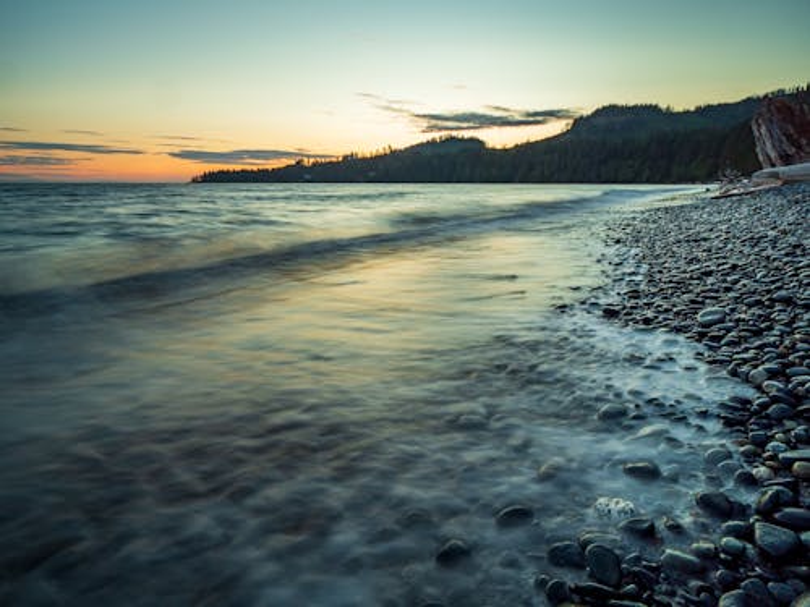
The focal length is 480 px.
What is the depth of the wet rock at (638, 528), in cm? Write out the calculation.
Opposite edges: (620, 527), (656, 527)
True size ≈ 15.7 cm
Apparent size = 656 − 620 = 36 px
Depth = focal length × true size / apparent size = 480 × 15.7 / 36 = 209.3 cm
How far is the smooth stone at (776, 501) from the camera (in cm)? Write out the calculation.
Opposite edges: (755, 508), (792, 492)
True size ≈ 18.4 cm
Apparent size = √((792 − 755)² + (508 − 492)²) = 40 px
Depth = focal length × true size / apparent size = 480 × 18.4 / 40 = 220.8 cm
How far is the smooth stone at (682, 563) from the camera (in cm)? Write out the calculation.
Opposite edges: (660, 558), (704, 567)
True size ≈ 17.6 cm
Apparent size = √((704 − 660)² + (567 − 558)²) = 45 px
Depth = focal length × true size / apparent size = 480 × 17.6 / 45 = 187.7 cm
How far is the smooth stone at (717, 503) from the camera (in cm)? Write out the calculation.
Opposite edges: (695, 497), (734, 510)
True size ≈ 18.8 cm
Apparent size = √((734 − 695)² + (510 − 497)²) = 41 px
Depth = focal length × true size / apparent size = 480 × 18.8 / 41 = 220.1 cm
